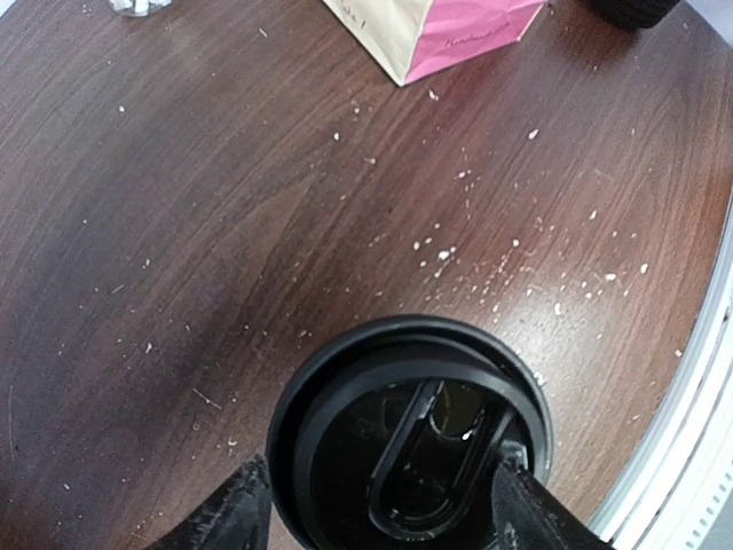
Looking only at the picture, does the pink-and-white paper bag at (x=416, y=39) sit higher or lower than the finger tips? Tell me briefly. The pink-and-white paper bag at (x=416, y=39) is higher in the picture.
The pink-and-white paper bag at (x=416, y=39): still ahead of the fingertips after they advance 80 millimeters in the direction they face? Yes.
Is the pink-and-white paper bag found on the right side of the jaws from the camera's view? Yes.
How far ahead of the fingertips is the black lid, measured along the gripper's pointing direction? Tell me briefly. 9 millimeters more.
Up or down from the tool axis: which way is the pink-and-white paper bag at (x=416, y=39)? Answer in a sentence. Go up.
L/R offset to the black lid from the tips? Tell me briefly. Best guess: 4 millimeters to the right.
